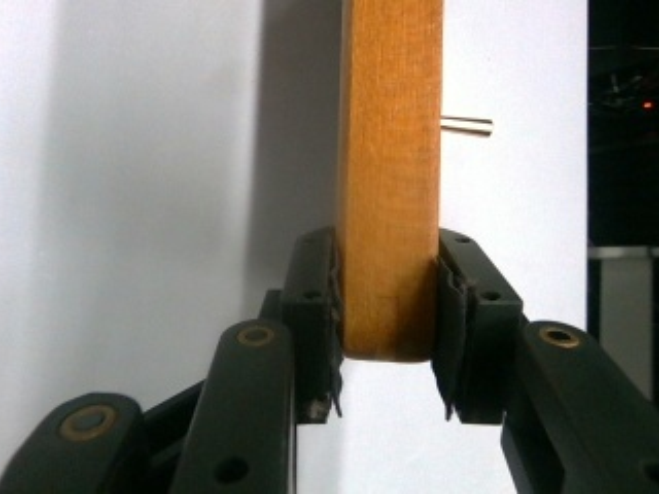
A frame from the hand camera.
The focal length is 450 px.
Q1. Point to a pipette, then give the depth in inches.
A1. I don't see a pipette.

Q2. Is there a pin in view?
A2. yes

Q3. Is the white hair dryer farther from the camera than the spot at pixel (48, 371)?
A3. I can't answer that: there isn't a white hair dryer in the photo.

